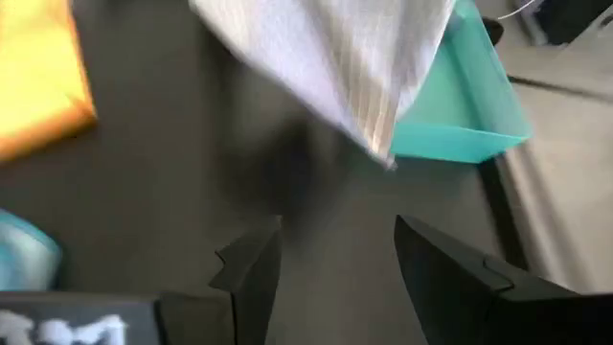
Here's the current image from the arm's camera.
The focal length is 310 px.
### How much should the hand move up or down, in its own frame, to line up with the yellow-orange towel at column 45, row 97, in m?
Go 0.023 metres up.

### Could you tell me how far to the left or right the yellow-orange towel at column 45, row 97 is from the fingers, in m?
My estimate is 0.249 metres left.

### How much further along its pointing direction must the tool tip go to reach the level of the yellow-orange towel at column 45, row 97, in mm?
190 millimetres along the approach axis.

